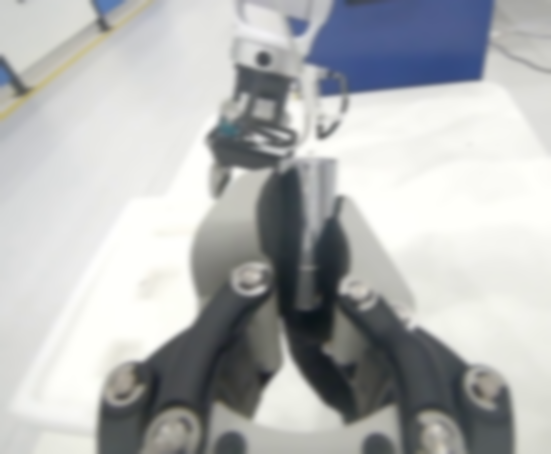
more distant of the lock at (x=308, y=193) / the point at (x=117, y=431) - The lock at (x=308, y=193)
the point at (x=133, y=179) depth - 1.737 m
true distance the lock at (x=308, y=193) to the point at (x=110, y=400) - 0.082 m
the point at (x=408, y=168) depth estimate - 0.506 m
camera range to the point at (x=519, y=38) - 1.890 m
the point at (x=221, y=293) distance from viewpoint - 0.091 m
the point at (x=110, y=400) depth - 0.074 m
